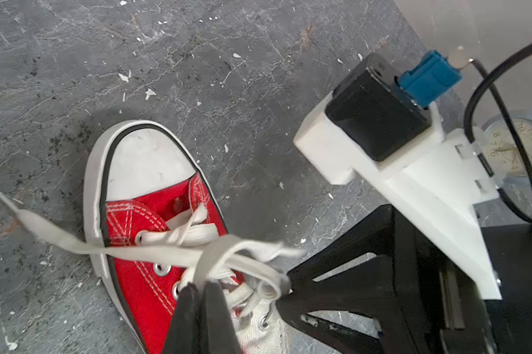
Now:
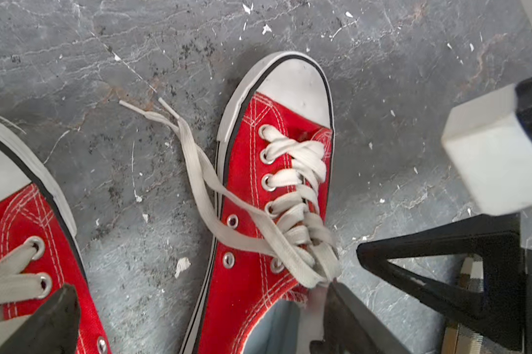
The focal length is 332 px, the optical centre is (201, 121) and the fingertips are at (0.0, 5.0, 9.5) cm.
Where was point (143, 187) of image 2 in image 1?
[17, 328]
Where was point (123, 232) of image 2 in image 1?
out of view
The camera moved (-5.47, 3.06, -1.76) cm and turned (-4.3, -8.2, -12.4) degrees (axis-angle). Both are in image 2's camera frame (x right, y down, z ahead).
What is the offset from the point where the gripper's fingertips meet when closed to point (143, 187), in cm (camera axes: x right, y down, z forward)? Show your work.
Match in image 1: (17, 328)
Lens distortion: small
With the camera's turn undone = (17, 328) rotated by (4.3, 8.2, 12.4) degrees = (48, 248)
Shift in x = 48 - 143 = -95 px
Pixels from centre = 48 - 201 = -153 px
Depth = (focal length × move right - pixels from centre × move ahead) / shift = (332 × (-5.47) - (-153) × (-1.76)) / (-95) = (-1816.04 - 269.28) / (-95) = -2085.32 / (-95) = 22.0 cm
Right of the camera ≈ -3.8 cm
Down from the camera ≈ 4.1 cm
Offset = (right, down, depth) - fingertips = (-3.8, 4.1, 22.0) - (0.0, 5.0, 9.5) = (-3.8, -0.9, 12.5) cm
Would the fingertips close on that exact spot? no
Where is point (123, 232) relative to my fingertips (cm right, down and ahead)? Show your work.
Match in image 1: out of view, so can't triangulate
Depth by eye ≈ 20.9 cm
Right of the camera ≈ -4.9 cm
Down from the camera ≈ 6.6 cm
Offset = (right, down, depth) - fingertips = (-4.9, 6.6, 20.9) - (0.0, 5.0, 9.5) = (-4.9, 1.6, 11.4) cm
Would the fingertips close on that exact spot? no
